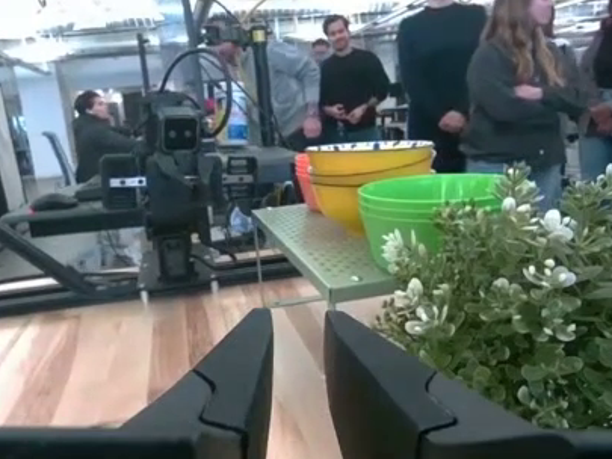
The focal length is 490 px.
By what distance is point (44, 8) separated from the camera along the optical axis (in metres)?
3.607

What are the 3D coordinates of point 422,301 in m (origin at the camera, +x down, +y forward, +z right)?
(0.032, 0.226, 0.051)

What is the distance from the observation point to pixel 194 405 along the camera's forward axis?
0.062 m

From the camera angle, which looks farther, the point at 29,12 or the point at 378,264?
the point at 29,12

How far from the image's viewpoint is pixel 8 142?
12.394 feet

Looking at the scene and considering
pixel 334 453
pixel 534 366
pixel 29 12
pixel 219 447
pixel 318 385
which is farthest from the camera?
pixel 29 12

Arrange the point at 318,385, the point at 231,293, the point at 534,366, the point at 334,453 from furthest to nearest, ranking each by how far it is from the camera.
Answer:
the point at 231,293
the point at 318,385
the point at 334,453
the point at 534,366

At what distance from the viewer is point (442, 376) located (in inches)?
2.99

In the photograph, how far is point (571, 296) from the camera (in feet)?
0.654

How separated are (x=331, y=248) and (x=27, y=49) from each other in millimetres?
4145

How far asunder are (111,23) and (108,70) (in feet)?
1.142

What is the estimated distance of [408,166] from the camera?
0.434m

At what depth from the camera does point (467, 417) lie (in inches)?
2.51

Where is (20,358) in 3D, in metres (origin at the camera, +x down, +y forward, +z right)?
(0.156, 0.555, -0.346)

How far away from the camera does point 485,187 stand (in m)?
0.401

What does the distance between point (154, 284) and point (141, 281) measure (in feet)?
0.088

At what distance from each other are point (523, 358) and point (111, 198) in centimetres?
46.4

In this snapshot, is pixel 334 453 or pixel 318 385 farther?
pixel 318 385

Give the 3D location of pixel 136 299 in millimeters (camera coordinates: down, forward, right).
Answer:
(107, 727, -259)

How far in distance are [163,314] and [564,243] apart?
56.5 centimetres

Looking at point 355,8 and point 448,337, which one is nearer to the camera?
point 448,337

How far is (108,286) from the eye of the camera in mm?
728

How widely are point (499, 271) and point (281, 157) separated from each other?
1111mm
